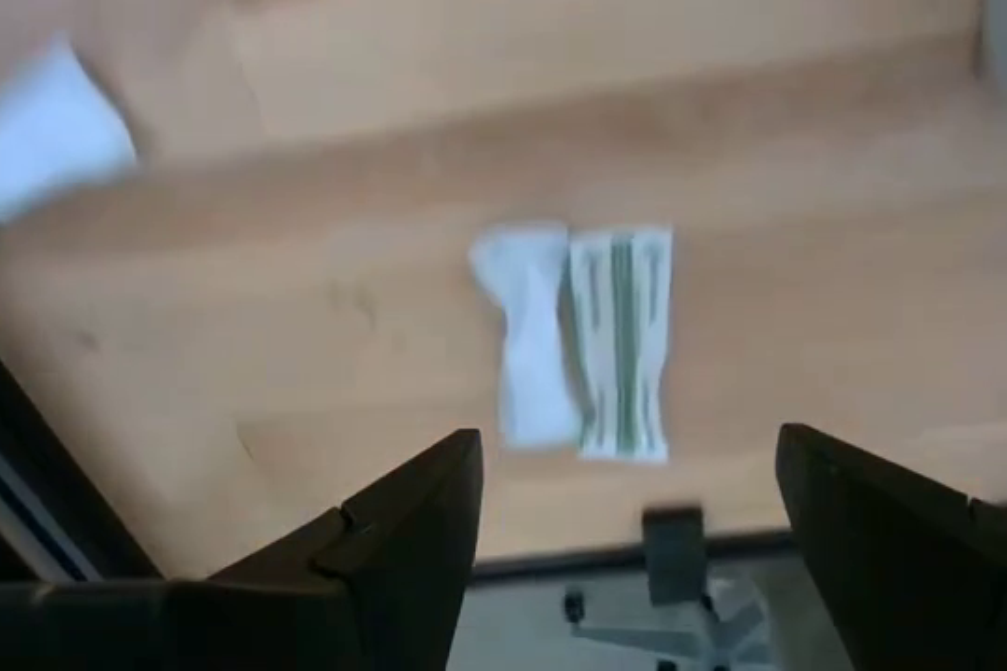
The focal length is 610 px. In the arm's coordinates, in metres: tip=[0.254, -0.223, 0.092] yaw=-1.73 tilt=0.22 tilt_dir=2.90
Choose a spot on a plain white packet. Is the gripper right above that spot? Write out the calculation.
Plain white packet: at (521, 252)
Spot straight below the gripper: (609, 241)
Gap right in the image ≈ -0.028 m
Gap up in the image ≈ -0.002 m
Image right, in the arm's axes = (cos(yaw), sin(yaw)) = (cos(-1.73), sin(-1.73)) = (-0.159, -0.987)
Image up, in the arm's axes = (-sin(yaw), cos(yaw)) = (0.987, -0.159)
Move = gap right * image right + gap up * image up = -0.028 * (-0.159, -0.987) + (-0.002) * (0.987, -0.159) = (0.002, 0.028) m
Target = tip + move = (0.254, -0.223) + (0.002, 0.028) = (0.256, -0.195) m
Length of the move = sqrt(0.002^2 + 0.028^2) = 0.028 m
Lined up (within 0.02 m)? 0.028 >= 0.02, so no
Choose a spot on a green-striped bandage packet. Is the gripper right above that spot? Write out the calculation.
Green-striped bandage packet: at (621, 260)
Spot straight below the gripper: (609, 241)
Gap right in the image ≈ 0.004 m
Gap up in the image ≈ -0.005 m
Image right, in the arm's axes = (cos(yaw), sin(yaw)) = (cos(-1.73), sin(-1.73)) = (-0.159, -0.987)
Image up, in the arm's axes = (-sin(yaw), cos(yaw)) = (0.987, -0.159)
Move = gap right * image right + gap up * image up = 0.004 * (-0.159, -0.987) + (-0.005) * (0.987, -0.159) = (-0.006, -0.003) m
Target = tip + move = (0.254, -0.223) + (-0.006, -0.003) = (0.248, -0.226) m
Length of the move = sqrt((-0.006)^2 + (-0.003)^2) = 0.007 m
Lined up (within 0.02 m)? 0.007 < 0.02, so yes
